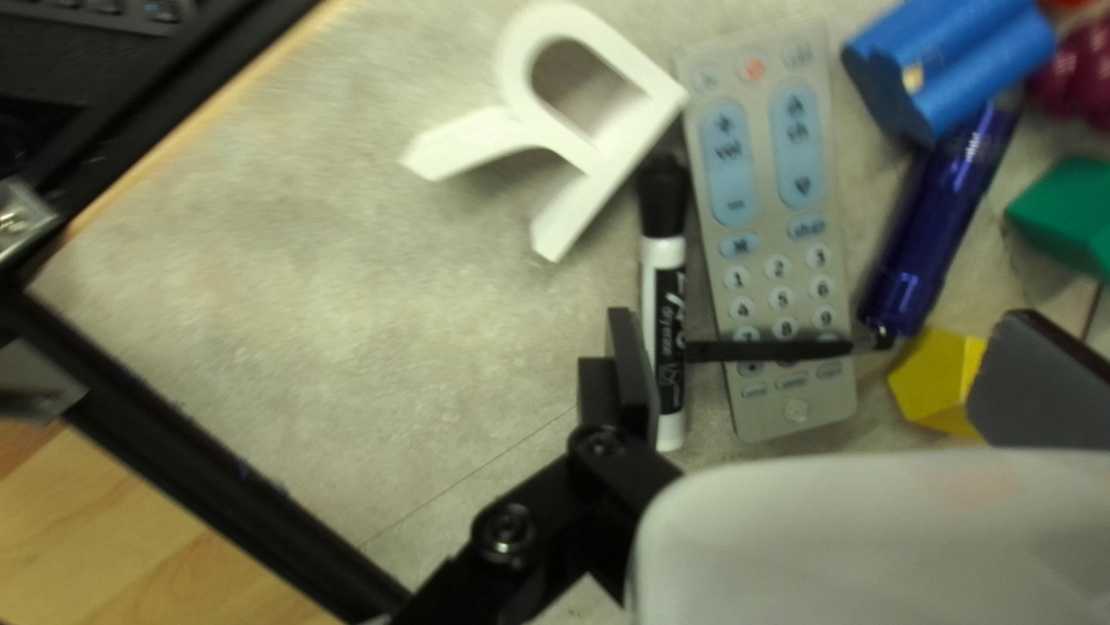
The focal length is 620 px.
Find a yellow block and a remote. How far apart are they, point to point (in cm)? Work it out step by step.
Yellow block: at (931, 378), depth ≈ 24.5 cm
Remote: at (757, 118), depth ≈ 19.8 cm
Gap across the image ≈ 12.2 cm
Depth gap = 24.5 − 19.8 = 4.7 cm
Total distance = √(gap across the image² + depth gap²) = √(12.2² + 4.7²) = 13.1 cm
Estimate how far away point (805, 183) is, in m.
0.207
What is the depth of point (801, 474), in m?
0.079
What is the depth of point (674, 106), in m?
0.175
